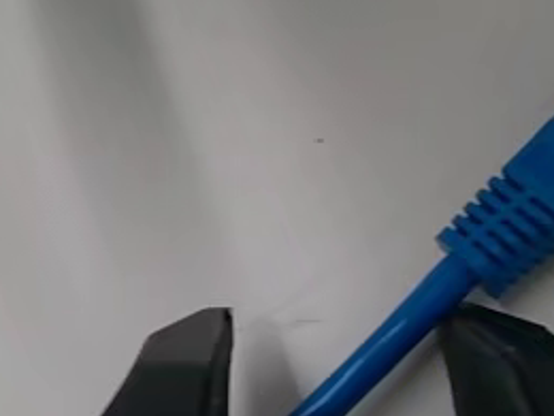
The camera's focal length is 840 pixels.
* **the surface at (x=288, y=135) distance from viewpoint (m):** 0.127
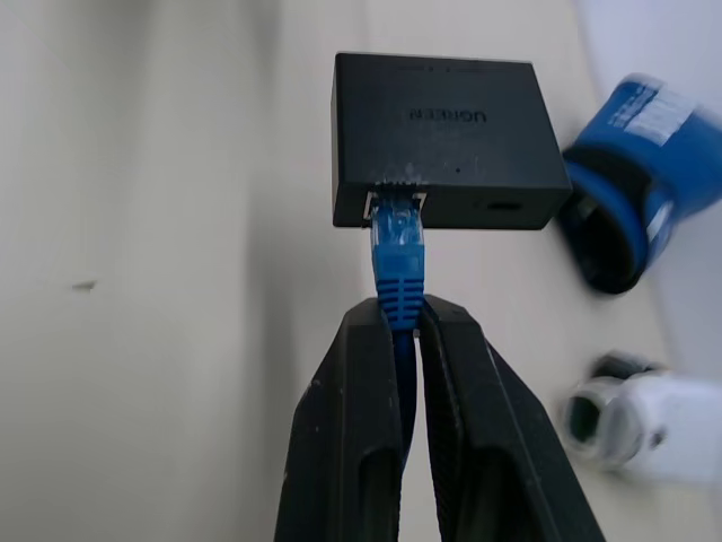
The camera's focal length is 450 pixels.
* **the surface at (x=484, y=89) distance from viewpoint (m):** 0.116
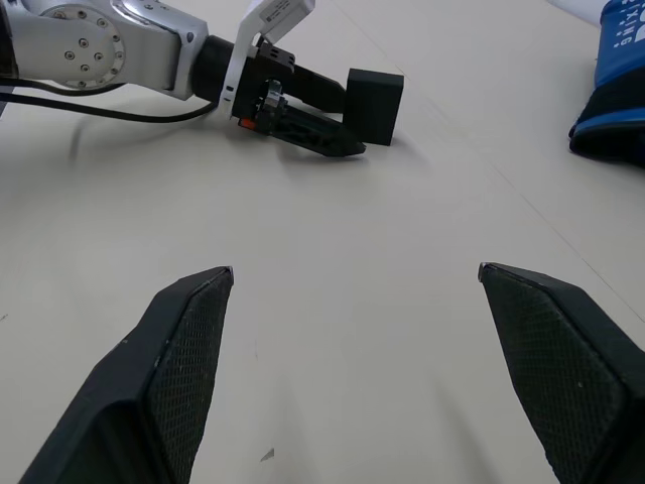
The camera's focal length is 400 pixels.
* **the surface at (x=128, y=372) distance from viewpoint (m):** 0.060
